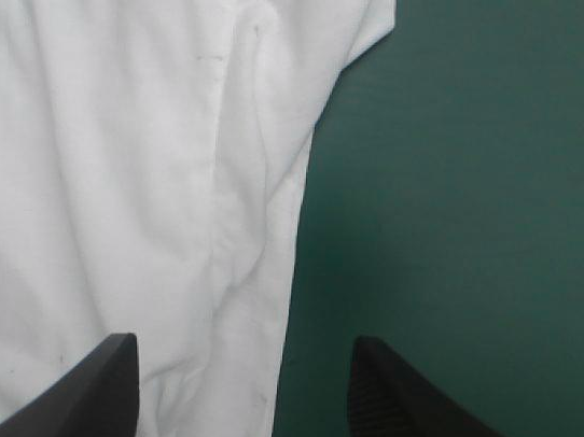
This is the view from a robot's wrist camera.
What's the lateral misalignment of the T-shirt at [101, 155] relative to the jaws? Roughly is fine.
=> left 60 millimeters
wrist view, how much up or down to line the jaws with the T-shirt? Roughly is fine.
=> up 24 millimeters
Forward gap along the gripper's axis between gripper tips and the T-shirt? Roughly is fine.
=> roughly 121 millimeters
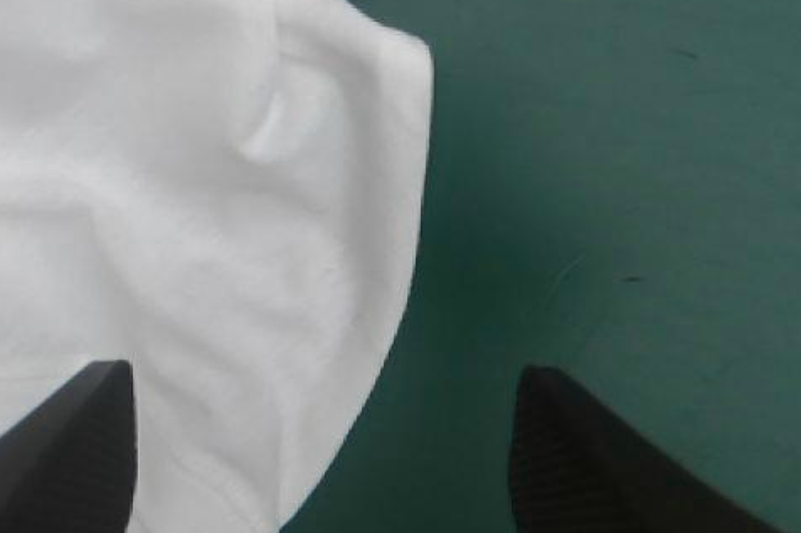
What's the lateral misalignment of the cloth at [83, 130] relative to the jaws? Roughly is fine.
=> left 62 millimeters
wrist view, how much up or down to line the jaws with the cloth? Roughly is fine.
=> up 15 millimeters
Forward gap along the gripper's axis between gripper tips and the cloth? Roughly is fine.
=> roughly 106 millimeters
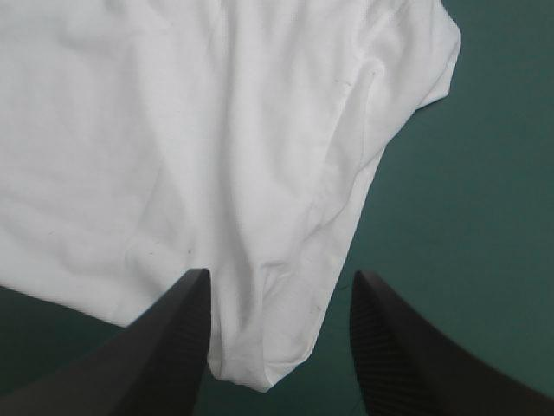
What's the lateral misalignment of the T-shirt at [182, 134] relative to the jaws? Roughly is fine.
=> left 67 millimeters
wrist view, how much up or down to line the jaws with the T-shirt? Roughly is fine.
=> up 3 millimeters
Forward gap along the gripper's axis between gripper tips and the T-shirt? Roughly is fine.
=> roughly 187 millimeters
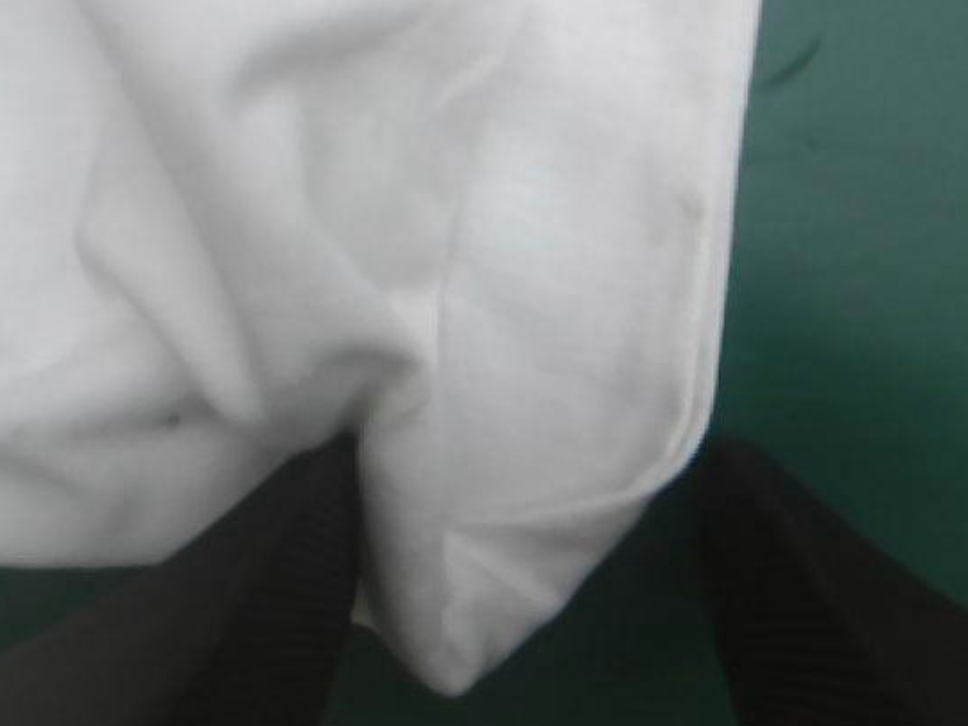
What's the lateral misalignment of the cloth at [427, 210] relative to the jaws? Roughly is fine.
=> left 13 millimeters
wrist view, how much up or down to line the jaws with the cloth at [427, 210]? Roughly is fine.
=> up 43 millimeters
